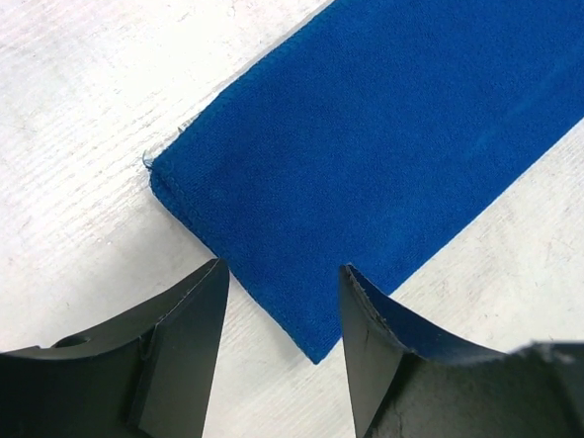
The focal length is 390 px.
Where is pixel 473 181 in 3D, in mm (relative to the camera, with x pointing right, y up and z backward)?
(112, 23, -238)

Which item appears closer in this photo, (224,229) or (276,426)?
(224,229)

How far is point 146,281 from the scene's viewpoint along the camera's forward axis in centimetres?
20.2

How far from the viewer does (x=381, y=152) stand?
220 mm

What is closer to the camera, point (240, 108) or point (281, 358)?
point (240, 108)

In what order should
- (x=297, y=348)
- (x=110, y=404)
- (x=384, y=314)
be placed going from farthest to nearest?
(x=297, y=348), (x=384, y=314), (x=110, y=404)

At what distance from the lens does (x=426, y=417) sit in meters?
0.055

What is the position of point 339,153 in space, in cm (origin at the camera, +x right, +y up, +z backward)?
(2.6, 3.6, -21.4)

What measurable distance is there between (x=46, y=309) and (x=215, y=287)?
0.382 feet

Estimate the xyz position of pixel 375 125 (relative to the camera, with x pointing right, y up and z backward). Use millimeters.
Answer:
(46, 52, -216)

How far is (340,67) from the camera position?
0.206 m

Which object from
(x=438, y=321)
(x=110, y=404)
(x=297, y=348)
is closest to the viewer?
(x=110, y=404)

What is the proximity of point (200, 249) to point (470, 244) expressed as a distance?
0.557 feet

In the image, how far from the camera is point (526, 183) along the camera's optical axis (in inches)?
9.90

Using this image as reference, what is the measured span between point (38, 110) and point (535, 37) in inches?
10.74

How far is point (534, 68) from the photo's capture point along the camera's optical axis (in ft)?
0.768

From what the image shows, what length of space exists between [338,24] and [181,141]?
0.101 m

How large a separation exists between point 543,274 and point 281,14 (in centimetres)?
24.3

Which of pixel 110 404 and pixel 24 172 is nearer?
pixel 110 404

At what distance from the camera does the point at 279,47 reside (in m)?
0.197

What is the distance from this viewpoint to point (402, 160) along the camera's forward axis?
0.735 ft

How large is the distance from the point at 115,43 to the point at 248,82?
0.064 m

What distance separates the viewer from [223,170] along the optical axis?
0.655 feet
